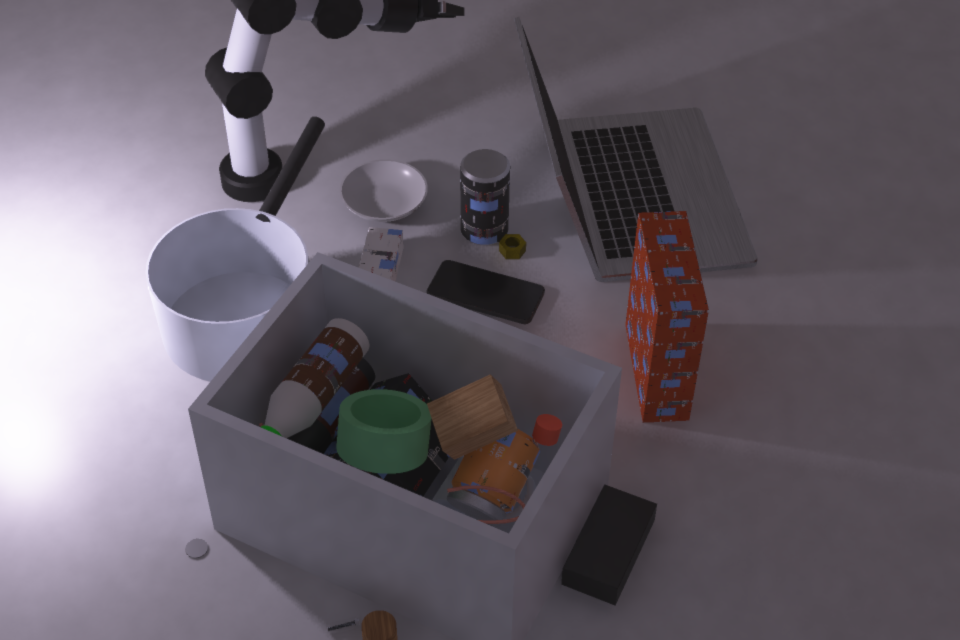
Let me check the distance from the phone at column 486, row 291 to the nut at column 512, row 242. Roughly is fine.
About 0.1 meters.
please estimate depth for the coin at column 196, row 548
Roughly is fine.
About 1.7 meters.
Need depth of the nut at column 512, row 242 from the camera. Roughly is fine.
About 2.0 meters.
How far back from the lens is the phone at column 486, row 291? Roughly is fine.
About 2.0 meters.
